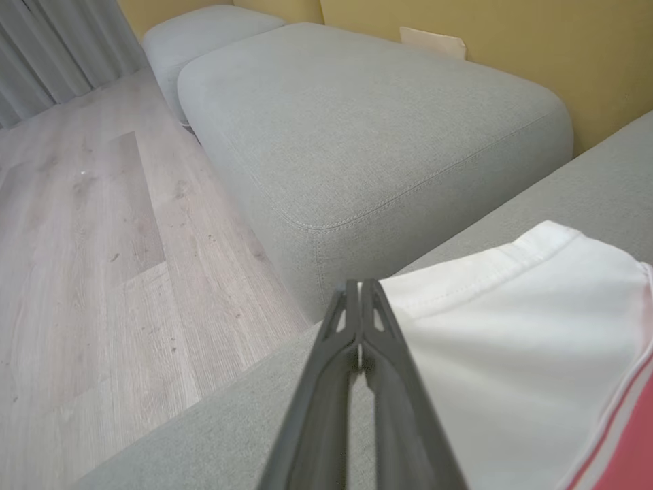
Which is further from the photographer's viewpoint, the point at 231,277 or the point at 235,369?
the point at 231,277

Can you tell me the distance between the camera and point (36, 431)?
2.387ft

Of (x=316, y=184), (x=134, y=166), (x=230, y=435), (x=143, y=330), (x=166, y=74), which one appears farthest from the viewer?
(x=134, y=166)

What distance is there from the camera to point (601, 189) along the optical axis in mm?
326

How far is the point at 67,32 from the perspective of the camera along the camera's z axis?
2636mm

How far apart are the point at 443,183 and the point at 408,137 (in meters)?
0.094

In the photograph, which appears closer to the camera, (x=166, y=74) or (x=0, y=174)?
(x=166, y=74)

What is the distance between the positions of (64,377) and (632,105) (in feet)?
4.295

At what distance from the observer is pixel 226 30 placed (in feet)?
4.617

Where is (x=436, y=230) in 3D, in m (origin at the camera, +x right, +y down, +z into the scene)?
(0.163, -0.022, 0.483)

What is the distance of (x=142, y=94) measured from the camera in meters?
2.395

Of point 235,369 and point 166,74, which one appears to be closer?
point 235,369

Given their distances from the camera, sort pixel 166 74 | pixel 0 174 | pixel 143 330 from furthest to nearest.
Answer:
pixel 0 174 > pixel 166 74 > pixel 143 330

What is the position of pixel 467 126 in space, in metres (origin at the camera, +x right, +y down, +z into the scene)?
(0.219, -0.185, 0.504)

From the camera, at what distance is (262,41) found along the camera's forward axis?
1.086 metres

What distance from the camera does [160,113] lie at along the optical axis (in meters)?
2.005

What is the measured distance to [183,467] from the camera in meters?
0.249

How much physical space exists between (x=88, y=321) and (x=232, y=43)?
1.005 metres

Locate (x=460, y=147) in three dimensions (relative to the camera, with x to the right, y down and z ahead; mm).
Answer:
(200, -147, 486)

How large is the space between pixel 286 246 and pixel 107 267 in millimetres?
852

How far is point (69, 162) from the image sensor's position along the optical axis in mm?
1809

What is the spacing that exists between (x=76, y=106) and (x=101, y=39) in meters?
0.616

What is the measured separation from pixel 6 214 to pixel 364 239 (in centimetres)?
185.9
